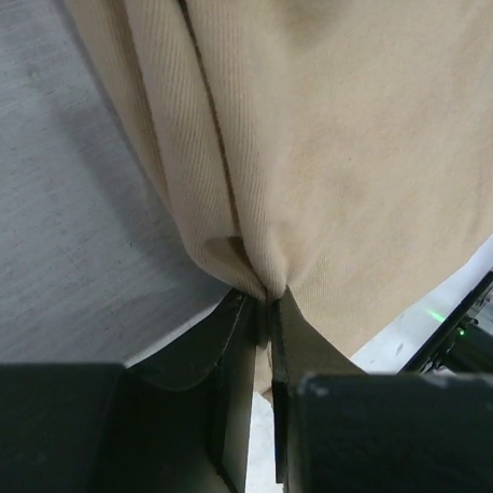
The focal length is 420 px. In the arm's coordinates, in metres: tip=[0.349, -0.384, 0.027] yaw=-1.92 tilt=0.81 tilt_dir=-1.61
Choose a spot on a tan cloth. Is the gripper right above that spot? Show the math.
Tan cloth: at (334, 146)
Spot straight below the gripper: (254, 284)
Error right in the image ≈ 0.036 m
Error up in the image ≈ 0.042 m
Image right, in the arm's axes = (cos(yaw), sin(yaw)) = (cos(-1.92), sin(-1.92)) = (-0.342, -0.940)
Image up, in the arm's axes = (-sin(yaw), cos(yaw)) = (0.940, -0.342)
Move = error right × image right + error up × image up = 0.036 × (-0.342, -0.940) + 0.042 × (0.940, -0.342) = (0.027, -0.048) m
Goal = tip + move = (0.349, -0.384) + (0.027, -0.048) = (0.376, -0.432) m
Length of the move = √(0.027² + (-0.048)²) = 0.055 m
Lined up (within 0.02 m)? 0.055 ≥ 0.02, so no
